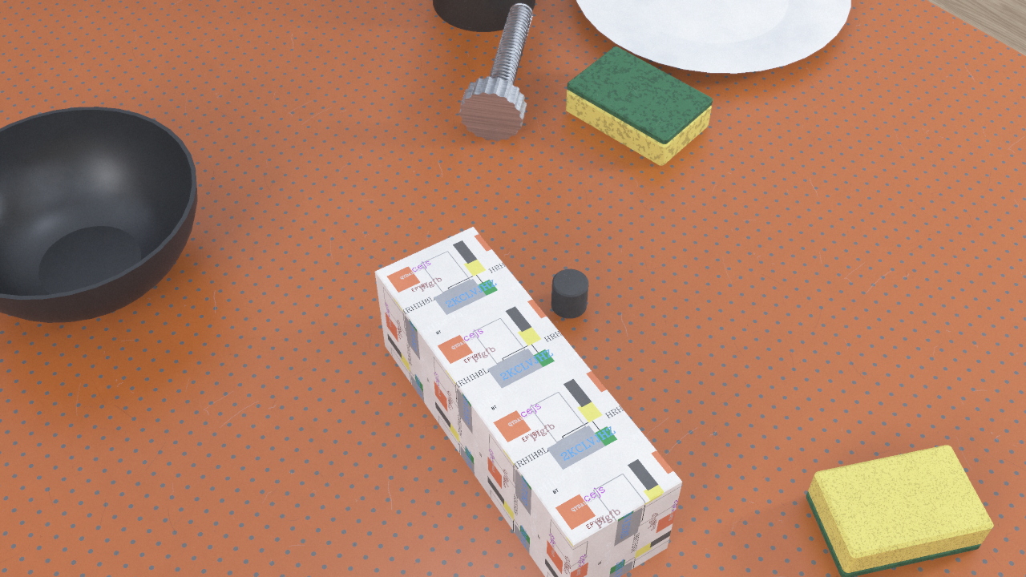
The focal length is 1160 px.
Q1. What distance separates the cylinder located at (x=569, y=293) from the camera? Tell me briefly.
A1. 75.4 centimeters, roughly.

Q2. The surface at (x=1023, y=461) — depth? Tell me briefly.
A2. Estimated at 70.4 centimeters.

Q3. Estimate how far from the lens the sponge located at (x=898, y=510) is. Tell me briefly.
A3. Roughly 65.1 centimeters from the viewpoint.

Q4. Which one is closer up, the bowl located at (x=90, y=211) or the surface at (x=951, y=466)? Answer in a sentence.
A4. It's the surface at (x=951, y=466).

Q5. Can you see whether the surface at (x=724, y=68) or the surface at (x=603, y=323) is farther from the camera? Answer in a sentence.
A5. I'd go with the surface at (x=724, y=68).

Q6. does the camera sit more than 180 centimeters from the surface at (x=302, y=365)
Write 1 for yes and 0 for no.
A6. 0

